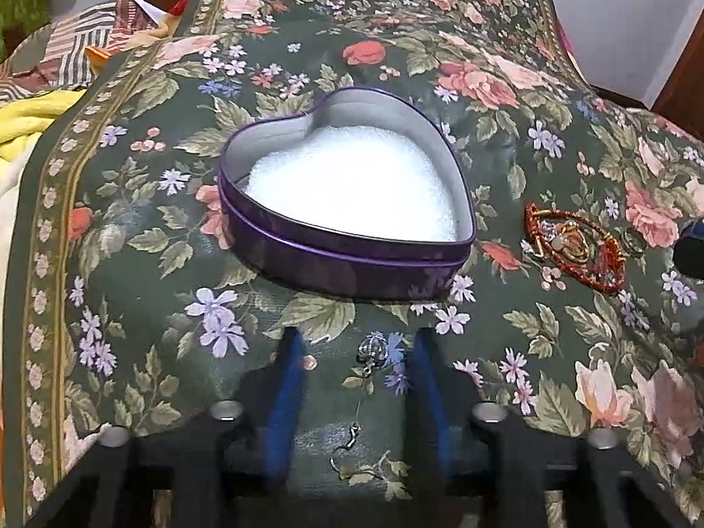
Operator: How wide does the purple heart-shaped tin at pixel (301,254) measure? Report lengths in centimeters.
Robot: 9.3 cm
Operator: the depth at the purple heart-shaped tin at pixel (301,254)? Report lengths in centimeters.
Robot: 12.7 cm
Operator: Give me the depth of the floral bedspread at pixel (135,318). Report lengths in centimeters.
Robot: 11.9 cm
